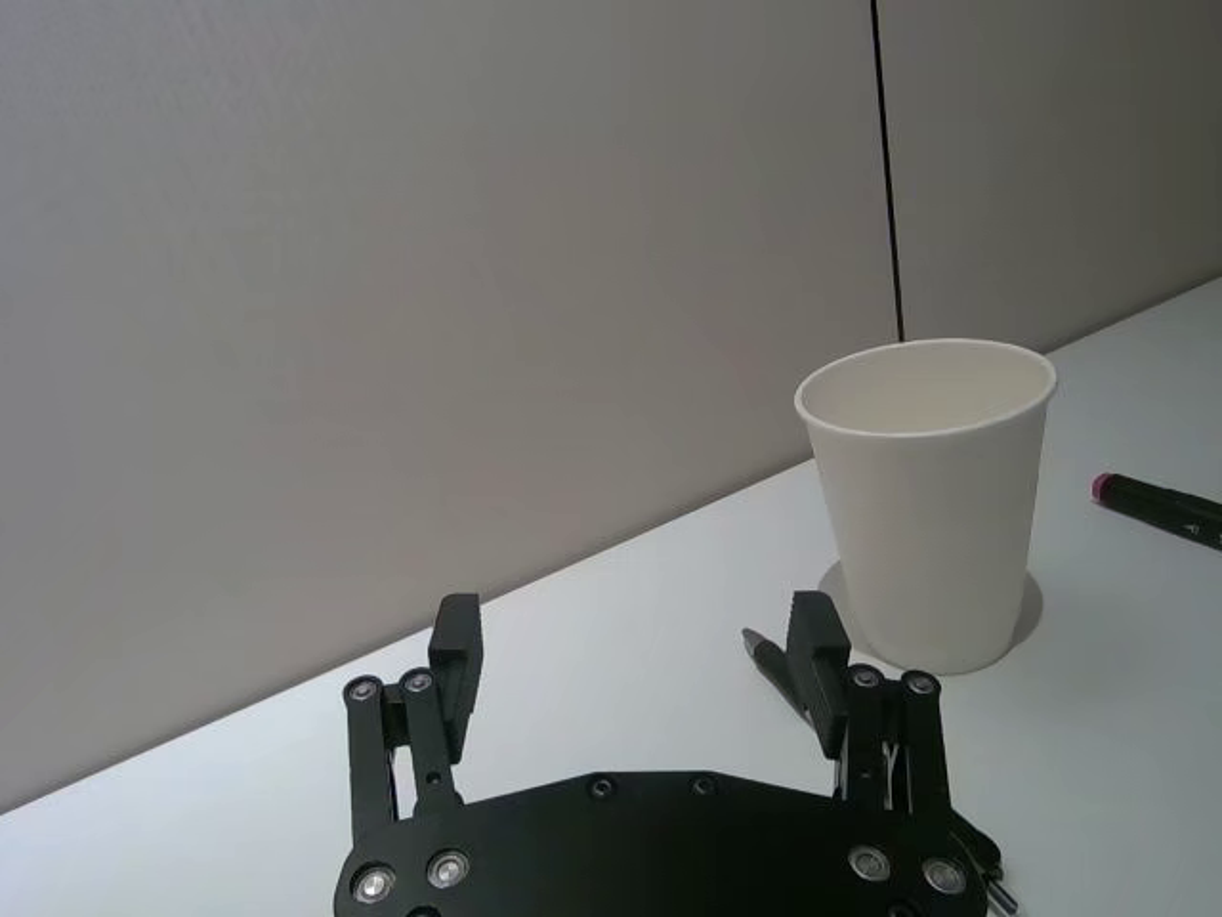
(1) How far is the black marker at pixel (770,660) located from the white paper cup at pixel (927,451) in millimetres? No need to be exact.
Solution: About 117 mm, straight-line.
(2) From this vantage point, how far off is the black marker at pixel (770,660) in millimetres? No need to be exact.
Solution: It's roughly 312 mm from the lens.
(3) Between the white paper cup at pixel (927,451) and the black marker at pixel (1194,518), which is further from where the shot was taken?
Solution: The black marker, I'd say.
